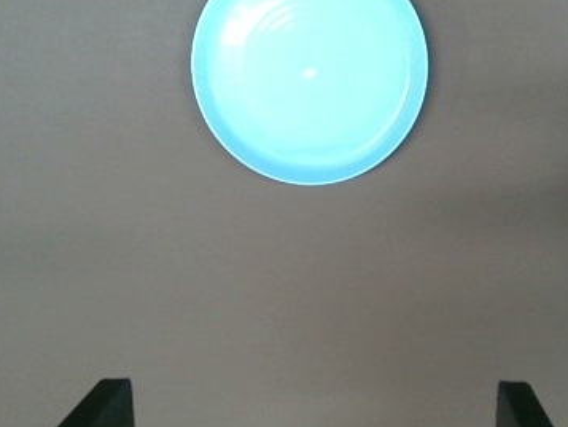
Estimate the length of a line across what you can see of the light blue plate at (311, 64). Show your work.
True size: about 18.4 cm
Edge pixels: (191, 64), (427, 64)
Apparent size = 427 - 191 = 236 px
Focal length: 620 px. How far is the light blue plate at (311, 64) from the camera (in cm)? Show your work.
Distance = focal length * true size / apparent size = 620 * 18.4 / 236 = 48.3 cm
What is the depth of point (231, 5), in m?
0.477
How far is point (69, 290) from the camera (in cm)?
54.9
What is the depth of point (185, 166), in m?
0.520
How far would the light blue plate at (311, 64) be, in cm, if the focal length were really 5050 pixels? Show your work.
Distance = focal length * true size / apparent size = 5050 * 18.4 / 236 = 393.7 cm
